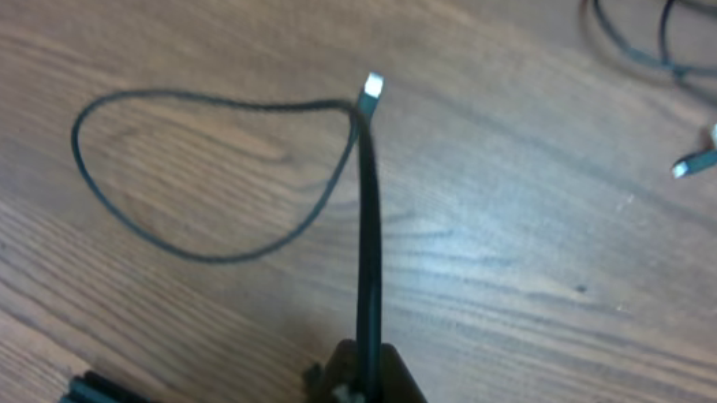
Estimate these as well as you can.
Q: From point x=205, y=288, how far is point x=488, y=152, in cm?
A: 23.0 centimetres
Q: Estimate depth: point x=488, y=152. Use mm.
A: 328 millimetres
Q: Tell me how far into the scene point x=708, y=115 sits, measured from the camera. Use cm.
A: 32.5 centimetres
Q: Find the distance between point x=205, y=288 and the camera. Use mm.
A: 325 millimetres
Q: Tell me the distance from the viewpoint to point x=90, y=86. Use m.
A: 0.347 metres
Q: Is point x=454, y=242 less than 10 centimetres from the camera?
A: No
